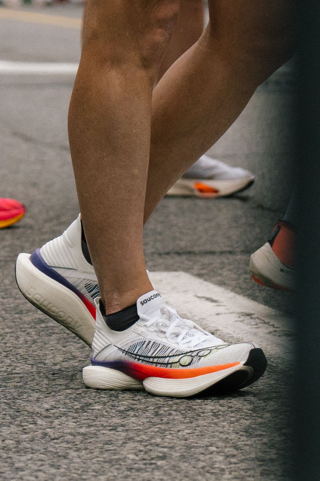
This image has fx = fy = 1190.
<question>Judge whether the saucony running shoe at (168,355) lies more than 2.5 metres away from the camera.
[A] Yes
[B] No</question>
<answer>[B]</answer>
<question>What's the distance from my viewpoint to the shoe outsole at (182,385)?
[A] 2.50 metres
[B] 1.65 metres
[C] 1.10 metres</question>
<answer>[B]</answer>
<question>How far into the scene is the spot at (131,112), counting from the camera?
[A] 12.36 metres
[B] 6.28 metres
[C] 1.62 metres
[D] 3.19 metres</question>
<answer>[C]</answer>
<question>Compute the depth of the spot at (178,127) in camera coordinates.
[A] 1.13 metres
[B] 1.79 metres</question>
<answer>[B]</answer>
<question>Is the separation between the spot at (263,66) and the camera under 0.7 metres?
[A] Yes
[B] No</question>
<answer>[B]</answer>
